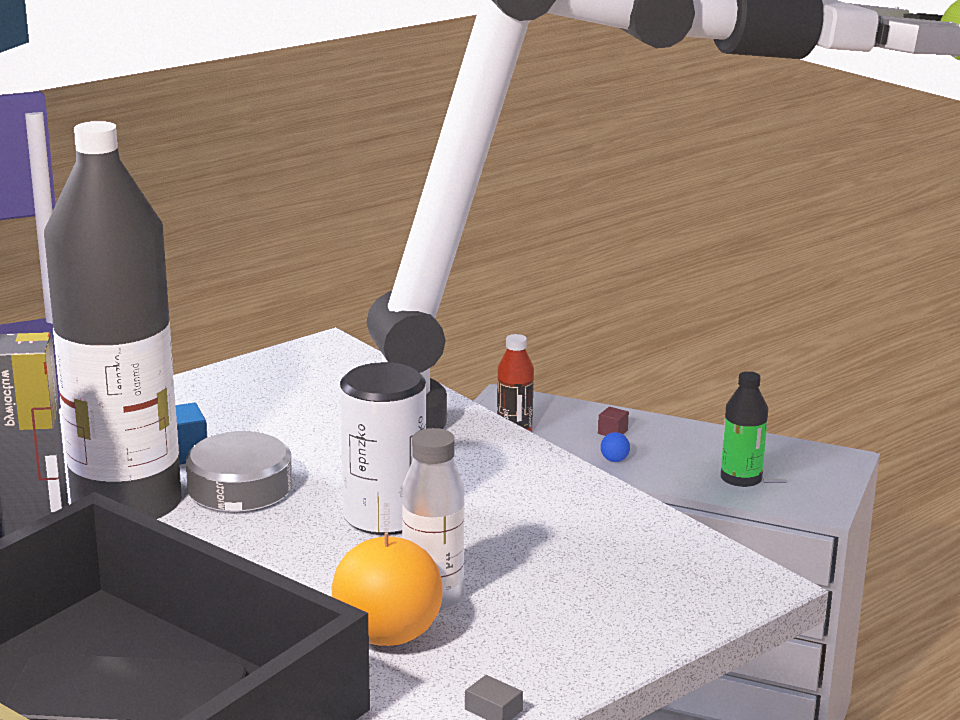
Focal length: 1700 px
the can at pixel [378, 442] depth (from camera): 4 ft
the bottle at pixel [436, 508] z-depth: 4 ft
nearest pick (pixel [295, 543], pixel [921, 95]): pixel [295, 543]
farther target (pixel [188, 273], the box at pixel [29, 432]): pixel [188, 273]
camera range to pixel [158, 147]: 17 ft
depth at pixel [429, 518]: 4 ft
